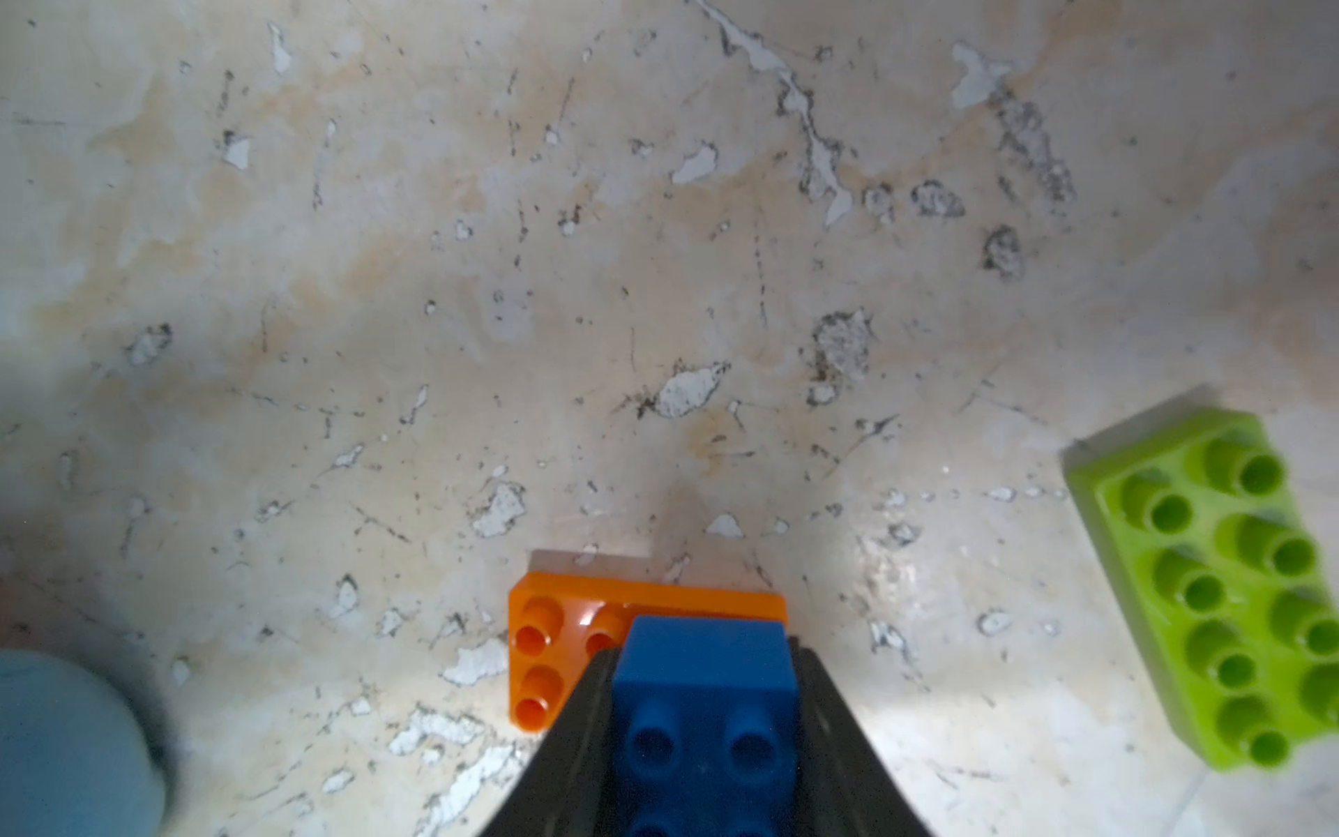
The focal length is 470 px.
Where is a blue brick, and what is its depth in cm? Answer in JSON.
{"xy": [704, 678], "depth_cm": 7.5}
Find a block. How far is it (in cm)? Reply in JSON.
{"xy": [1206, 547], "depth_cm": 9.1}
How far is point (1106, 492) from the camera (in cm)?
9.3
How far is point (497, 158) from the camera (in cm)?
10.6
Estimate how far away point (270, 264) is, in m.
0.114
